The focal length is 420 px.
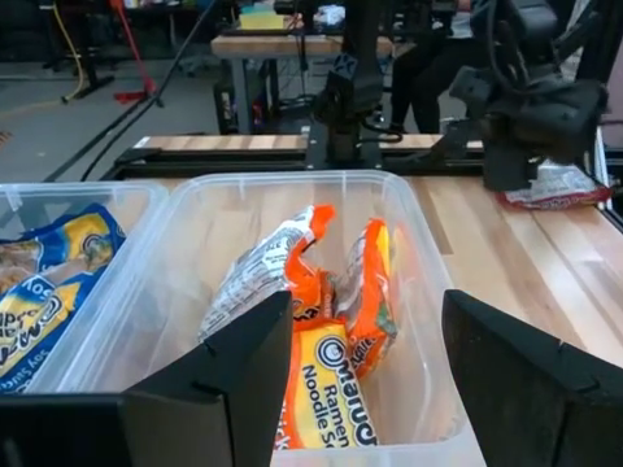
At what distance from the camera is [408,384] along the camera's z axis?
0.893ft

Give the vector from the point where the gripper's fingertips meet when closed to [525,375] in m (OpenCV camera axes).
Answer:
(0.021, 0.004, -0.042)

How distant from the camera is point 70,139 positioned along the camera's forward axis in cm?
318.7

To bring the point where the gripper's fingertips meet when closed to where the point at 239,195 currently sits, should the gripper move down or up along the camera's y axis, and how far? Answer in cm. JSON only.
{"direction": "up", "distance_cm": 5.3}

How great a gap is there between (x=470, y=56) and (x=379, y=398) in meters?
2.199

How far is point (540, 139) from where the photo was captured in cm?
40.9

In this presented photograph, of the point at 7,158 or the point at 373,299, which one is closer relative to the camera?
the point at 373,299

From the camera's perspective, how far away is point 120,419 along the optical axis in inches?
1.39

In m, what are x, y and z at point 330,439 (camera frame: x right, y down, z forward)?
(0.012, 0.131, 0.266)

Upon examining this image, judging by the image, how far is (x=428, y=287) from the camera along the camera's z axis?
0.820 ft

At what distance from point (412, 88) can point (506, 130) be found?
210.2cm

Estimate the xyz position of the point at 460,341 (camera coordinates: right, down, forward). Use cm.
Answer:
(3.3, 2.4, 9.2)

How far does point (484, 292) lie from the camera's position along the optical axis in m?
0.455

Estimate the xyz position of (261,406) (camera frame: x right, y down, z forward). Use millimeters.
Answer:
(-9, 32, 76)

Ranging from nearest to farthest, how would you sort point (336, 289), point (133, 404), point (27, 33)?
point (133, 404) → point (336, 289) → point (27, 33)

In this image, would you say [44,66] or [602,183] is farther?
[44,66]

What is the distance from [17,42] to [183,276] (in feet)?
17.972

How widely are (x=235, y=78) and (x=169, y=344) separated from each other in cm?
193.8

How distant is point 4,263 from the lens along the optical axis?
359 mm

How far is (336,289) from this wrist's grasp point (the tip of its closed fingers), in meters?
0.254

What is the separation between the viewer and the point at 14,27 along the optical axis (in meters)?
4.389

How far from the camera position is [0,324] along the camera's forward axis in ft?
0.884

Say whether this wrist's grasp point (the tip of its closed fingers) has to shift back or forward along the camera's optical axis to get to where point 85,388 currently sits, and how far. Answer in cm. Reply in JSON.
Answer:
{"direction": "forward", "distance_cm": 8.2}

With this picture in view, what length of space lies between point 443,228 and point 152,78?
4.360 meters

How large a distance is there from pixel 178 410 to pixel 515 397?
0.185 feet

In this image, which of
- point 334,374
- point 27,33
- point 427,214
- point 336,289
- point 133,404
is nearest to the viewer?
point 133,404

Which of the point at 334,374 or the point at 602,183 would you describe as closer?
the point at 334,374
